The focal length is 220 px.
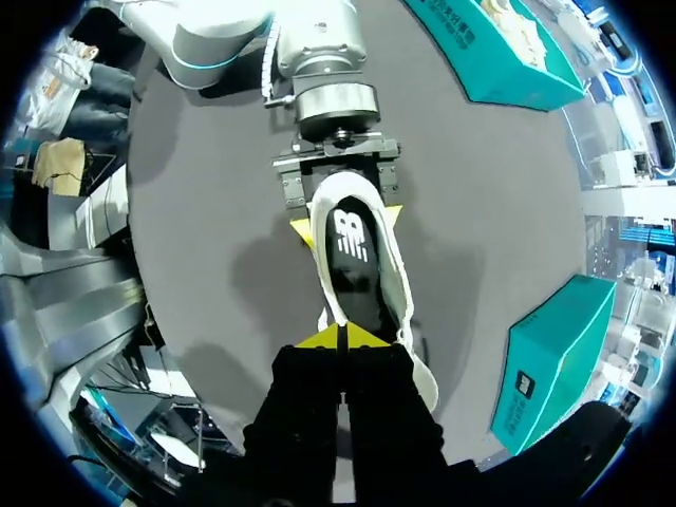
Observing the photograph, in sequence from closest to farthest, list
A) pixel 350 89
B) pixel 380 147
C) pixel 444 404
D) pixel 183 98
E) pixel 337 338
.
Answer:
pixel 337 338, pixel 350 89, pixel 380 147, pixel 183 98, pixel 444 404

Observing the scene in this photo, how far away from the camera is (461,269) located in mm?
297

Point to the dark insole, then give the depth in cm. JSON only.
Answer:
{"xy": [354, 259], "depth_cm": 24.4}

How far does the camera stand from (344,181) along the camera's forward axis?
168mm

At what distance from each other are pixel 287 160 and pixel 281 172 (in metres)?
0.015

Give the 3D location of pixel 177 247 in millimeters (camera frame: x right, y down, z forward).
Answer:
(-243, 6, 267)

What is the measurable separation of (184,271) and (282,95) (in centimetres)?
29.4

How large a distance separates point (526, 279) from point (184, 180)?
0.599m

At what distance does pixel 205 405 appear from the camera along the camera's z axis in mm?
286

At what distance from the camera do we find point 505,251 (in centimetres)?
30.1

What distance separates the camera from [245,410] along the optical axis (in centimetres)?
29.2

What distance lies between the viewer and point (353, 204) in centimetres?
23.9

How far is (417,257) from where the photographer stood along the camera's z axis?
29.1cm

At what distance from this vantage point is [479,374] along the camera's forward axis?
317 mm

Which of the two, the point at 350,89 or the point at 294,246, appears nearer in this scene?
the point at 350,89

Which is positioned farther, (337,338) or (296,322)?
(296,322)

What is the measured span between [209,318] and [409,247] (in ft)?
1.001

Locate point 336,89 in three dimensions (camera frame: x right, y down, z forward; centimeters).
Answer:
(-0.4, -10.9, 13.2)
